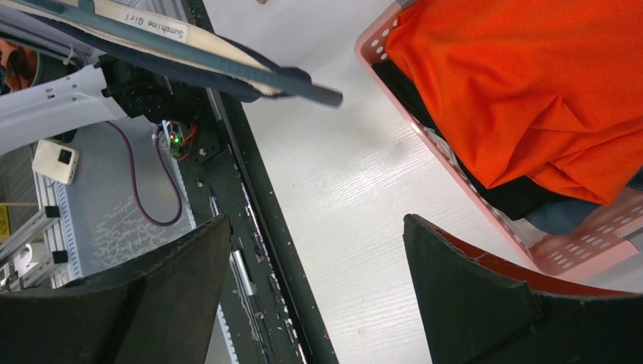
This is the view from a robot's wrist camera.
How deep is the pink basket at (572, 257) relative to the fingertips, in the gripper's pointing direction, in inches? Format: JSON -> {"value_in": 1.5}
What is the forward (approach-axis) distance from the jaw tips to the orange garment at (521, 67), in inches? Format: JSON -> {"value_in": 6.1}
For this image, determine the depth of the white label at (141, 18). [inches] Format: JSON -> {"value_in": 9.3}
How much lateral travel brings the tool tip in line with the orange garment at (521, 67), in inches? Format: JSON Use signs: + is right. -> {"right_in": 6.4}
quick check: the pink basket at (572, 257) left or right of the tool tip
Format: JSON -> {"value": "right"}
